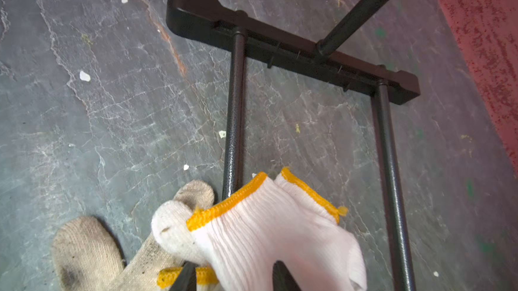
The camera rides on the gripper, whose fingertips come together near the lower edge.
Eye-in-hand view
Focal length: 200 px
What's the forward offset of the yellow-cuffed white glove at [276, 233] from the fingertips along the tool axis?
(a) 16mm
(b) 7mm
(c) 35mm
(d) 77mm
(c) 35mm
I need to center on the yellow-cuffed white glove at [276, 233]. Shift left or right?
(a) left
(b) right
(b) right
